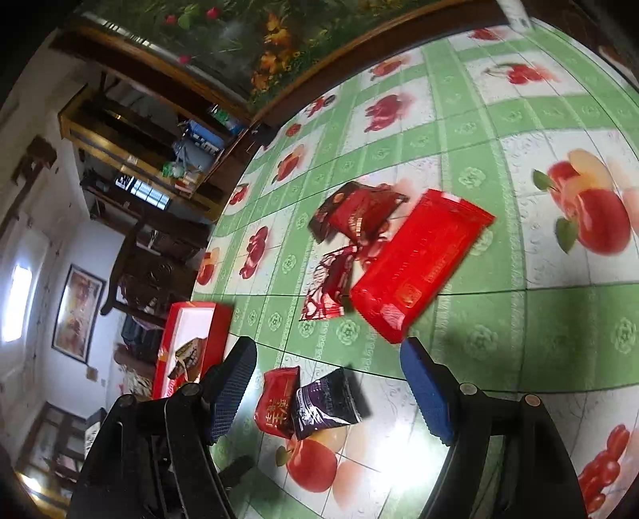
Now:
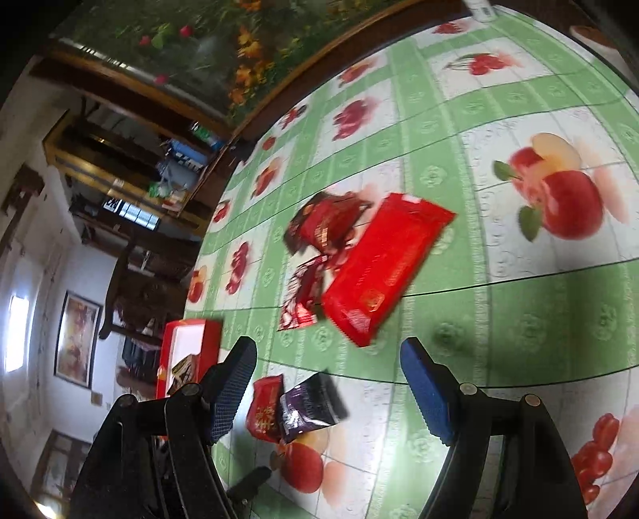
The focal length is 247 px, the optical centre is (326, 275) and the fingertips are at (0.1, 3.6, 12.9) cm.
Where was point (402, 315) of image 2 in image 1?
[436, 313]
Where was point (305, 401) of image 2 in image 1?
[325, 397]
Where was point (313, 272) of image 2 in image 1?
[342, 262]
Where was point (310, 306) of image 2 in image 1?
[338, 297]
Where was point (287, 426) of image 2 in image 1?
[303, 422]
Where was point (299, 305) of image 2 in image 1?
[326, 295]
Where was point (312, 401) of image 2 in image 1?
[333, 397]
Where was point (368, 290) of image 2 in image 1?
[405, 285]
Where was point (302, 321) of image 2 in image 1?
[327, 312]
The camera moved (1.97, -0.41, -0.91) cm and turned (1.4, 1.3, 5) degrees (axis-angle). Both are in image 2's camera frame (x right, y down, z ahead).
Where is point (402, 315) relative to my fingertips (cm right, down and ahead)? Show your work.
In image 1: (436, 313)
Lens distortion: too large to triangulate
Estimated depth ≈ 15.6 cm
Right of the camera ≈ 5.0 cm
Down from the camera ≈ 2.7 cm
Offset = (right, down, depth) - fingertips = (5.0, 2.7, 15.6) - (0.1, 3.6, 12.9) = (4.9, -0.9, 2.7) cm
Between the fingers? no
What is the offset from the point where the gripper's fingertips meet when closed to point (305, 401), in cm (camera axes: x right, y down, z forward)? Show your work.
In image 1: (325, 397)
Lens distortion: too large to triangulate
Estimated depth ≈ 16.9 cm
Right of the camera ≈ -1.6 cm
Down from the camera ≈ 9.6 cm
Offset = (right, down, depth) - fingertips = (-1.6, 9.6, 16.9) - (0.1, 3.6, 12.9) = (-1.7, 6.0, 4.0) cm
Between the fingers? no
